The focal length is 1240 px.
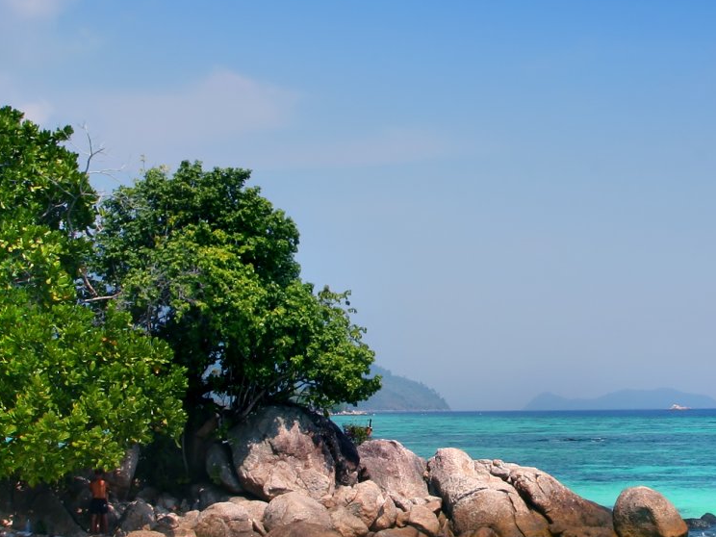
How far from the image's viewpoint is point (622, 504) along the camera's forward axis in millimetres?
28041

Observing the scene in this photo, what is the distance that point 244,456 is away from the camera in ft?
94.6

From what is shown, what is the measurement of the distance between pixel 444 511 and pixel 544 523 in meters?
2.26

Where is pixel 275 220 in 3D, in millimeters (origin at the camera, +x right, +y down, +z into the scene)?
(-1826, -1153, 30347)

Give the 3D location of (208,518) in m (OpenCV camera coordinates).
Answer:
(-2.91, 5.08, 26.39)

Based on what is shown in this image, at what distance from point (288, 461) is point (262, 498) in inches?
38.7

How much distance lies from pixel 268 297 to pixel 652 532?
33.1 feet

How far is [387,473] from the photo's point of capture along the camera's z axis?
29180 mm

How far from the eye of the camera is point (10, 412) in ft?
79.0

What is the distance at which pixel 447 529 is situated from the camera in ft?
89.2

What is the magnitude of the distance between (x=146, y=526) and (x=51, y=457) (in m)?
3.84

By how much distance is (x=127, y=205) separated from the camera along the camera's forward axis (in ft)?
101

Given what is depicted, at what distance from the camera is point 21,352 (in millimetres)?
24428

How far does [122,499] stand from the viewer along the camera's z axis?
2900 centimetres

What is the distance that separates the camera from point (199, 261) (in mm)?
28388

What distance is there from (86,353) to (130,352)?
1.25 metres

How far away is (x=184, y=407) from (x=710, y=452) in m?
50.6

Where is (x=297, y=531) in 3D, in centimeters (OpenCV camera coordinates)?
(-108, 524, 2550)
